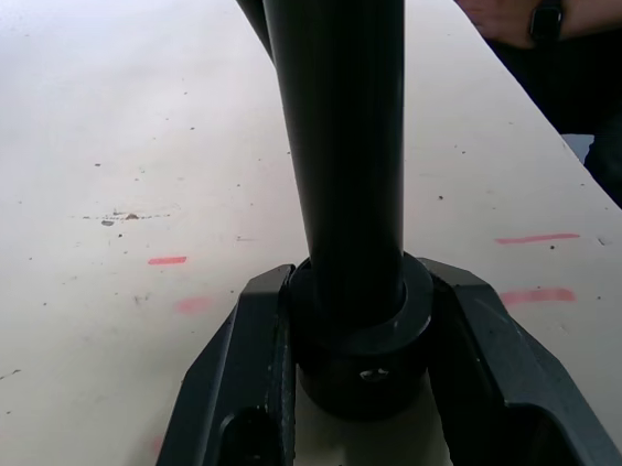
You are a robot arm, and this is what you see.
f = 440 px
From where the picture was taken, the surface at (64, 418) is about 3.6 in away.
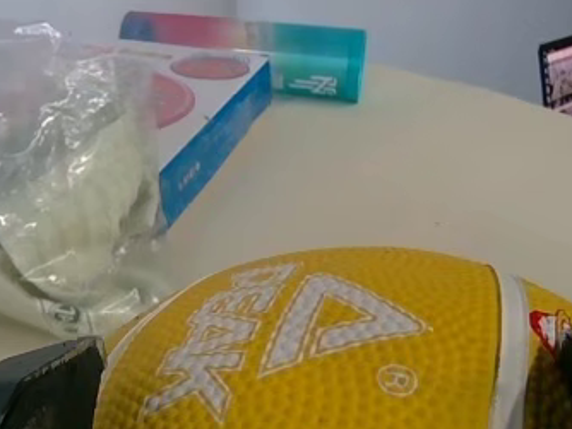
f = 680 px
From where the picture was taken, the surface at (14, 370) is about 3.2 in away.
